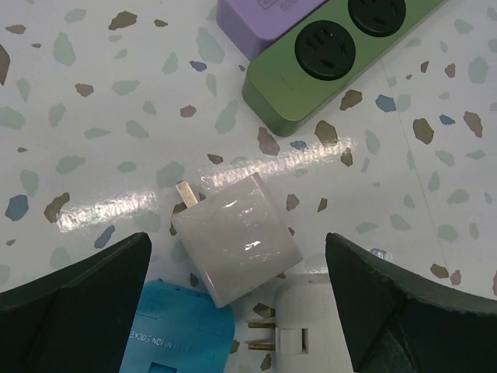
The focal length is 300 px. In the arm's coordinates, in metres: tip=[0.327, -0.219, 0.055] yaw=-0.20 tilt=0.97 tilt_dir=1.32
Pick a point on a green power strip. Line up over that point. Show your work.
Green power strip: at (283, 95)
Going straight down, the gripper lands at: (235, 237)
Error right in the image ≈ 0.027 m
Error up in the image ≈ 0.080 m
Image right, in the arm's axes = (cos(yaw), sin(yaw)) = (cos(-0.20), sin(-0.20)) = (0.980, -0.199)
Image up, in the arm's axes = (-sin(yaw), cos(yaw)) = (0.199, 0.980)
Move = error right · image right + error up · image up = 0.027 · (0.980, -0.199) + 0.080 · (0.199, 0.980) = (0.042, 0.073) m
New position = tip + move = (0.327, -0.219) + (0.042, 0.073) = (0.369, -0.146) m
Distance to move = √(0.042² + 0.073²) = 0.084 m
Lined up to begin with (within 0.02 m)? 0.084 ≥ 0.02, so no
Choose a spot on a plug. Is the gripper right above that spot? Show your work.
Plug: at (235, 236)
Going straight down, the gripper lands at: (235, 237)
Error right in the image ≈ 0.000 m
Error up in the image ≈ 0.000 m
Image right, in the arm's axes = (cos(yaw), sin(yaw)) = (cos(-0.20), sin(-0.20)) = (0.980, -0.199)
Image up, in the arm's axes = (-sin(yaw), cos(yaw)) = (0.199, 0.980)
Move = error right · image right + error up · image up = 0.000 · (0.980, -0.199) + 0.000 · (0.199, 0.980) = (0.000, 0.000) m
New position = tip + move = (0.327, -0.219) + (0.000, 0.000) = (0.327, -0.219) m
Distance to move = √(0.000² + 0.000²) = 0.000 m
Lined up (within 0.02 m)? 0.000 < 0.02, so yes
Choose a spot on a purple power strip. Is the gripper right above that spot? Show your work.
Purple power strip: at (254, 23)
Going straight down, the gripper lands at: (235, 237)
Error right in the image ≈ 0.009 m
Error up in the image ≈ 0.121 m
Image right, in the arm's axes = (cos(yaw), sin(yaw)) = (cos(-0.20), sin(-0.20)) = (0.980, -0.199)
Image up, in the arm's axes = (-sin(yaw), cos(yaw)) = (0.199, 0.980)
Move = error right · image right + error up · image up = 0.009 · (0.980, -0.199) + 0.121 · (0.199, 0.980) = (0.033, 0.117) m
New position = tip + move = (0.327, -0.219) + (0.033, 0.117) = (0.360, -0.102) m
Distance to move = √(0.033² + 0.117²) = 0.122 m
Lined up (within 0.02 m)? 0.122 ≥ 0.02, so no
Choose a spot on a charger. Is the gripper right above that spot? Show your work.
Charger: at (311, 345)
Going straight down, the gripper lands at: (235, 237)
Error right in the image ≈ 0.044 m
Error up in the image ≈ -0.062 m
Image right, in the arm's axes = (cos(yaw), sin(yaw)) = (cos(-0.20), sin(-0.20)) = (0.980, -0.199)
Image up, in the arm's axes = (-sin(yaw), cos(yaw)) = (0.199, 0.980)
Move = error right · image right + error up · image up = 0.044 · (0.980, -0.199) + (-0.062) · (0.199, 0.980) = (0.031, -0.070) m
New position = tip + move = (0.327, -0.219) + (0.031, -0.070) = (0.358, -0.289) m
Distance to move = √(0.031² + (-0.070)²) = 0.077 m
Lined up (within 0.02 m)? 0.077 ≥ 0.02, so no
